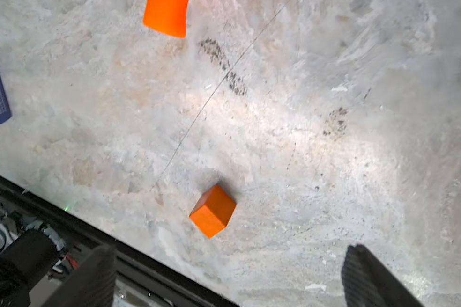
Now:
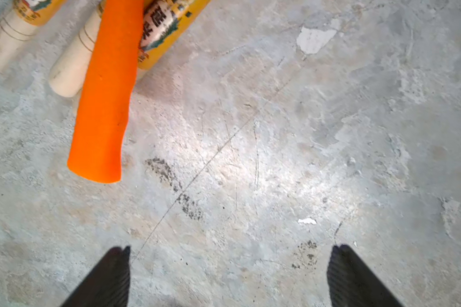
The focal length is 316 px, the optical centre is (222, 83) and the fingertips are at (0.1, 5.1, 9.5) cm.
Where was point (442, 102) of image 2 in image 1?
out of view
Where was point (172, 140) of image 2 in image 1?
[224, 20]
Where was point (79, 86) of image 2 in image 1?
out of view
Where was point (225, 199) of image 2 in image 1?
[267, 74]
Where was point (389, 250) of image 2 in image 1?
[411, 111]
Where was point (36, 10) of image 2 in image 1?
out of view
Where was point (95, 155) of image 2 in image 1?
[166, 12]
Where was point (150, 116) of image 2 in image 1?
[205, 0]
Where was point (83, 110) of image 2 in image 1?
out of view
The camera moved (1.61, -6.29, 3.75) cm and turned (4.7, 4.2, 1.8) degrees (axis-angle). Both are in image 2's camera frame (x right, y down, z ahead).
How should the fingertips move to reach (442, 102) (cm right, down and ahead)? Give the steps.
Match in image 1: out of view, so can't triangulate
Depth by eye ≈ 16.3 cm
Right of the camera = (x - centre x) × depth / focal length = (442 - 222) × 16.3 / 316 = 11.3 cm
Down from the camera = (y - centre y) × depth / focal length = (102 - 83) × 16.3 / 316 = 1.0 cm
Offset = (right, down, depth) - fingertips = (11.3, 1.0, 16.3) - (0.1, 5.1, 9.5) = (11.2, -4.1, 6.8) cm
Between the fingers? no
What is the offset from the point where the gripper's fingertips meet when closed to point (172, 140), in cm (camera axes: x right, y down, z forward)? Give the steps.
Match in image 1: (224, 20)
Lens distortion: small, but non-square pixels can throw off triangulation
Depth by eye ≈ 22.1 cm
Right of the camera ≈ -3.5 cm
Down from the camera ≈ 3.7 cm
Offset = (right, down, depth) - fingertips = (-3.5, 3.7, 22.1) - (0.1, 5.1, 9.5) = (-3.6, -1.4, 12.6) cm
Between the fingers? no
